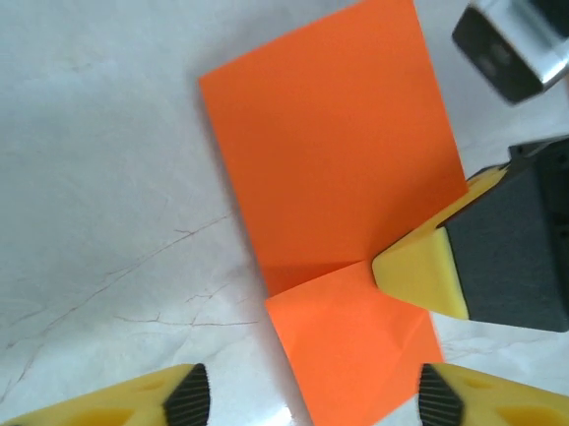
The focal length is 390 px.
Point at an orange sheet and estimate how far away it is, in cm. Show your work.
Location: (329, 118)
Edge pixels: (258, 259), (455, 199)
Span in pixels = √((455 − 258)² + (259 − 199)²) = 206 px
True span ≈ 9.0 cm
Depth = focal length × true span / span in pixels = 390 × 9.0 / 206 = 17.0 cm
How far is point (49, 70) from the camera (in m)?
0.15
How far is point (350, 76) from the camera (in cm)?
15.7
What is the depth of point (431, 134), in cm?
15.8
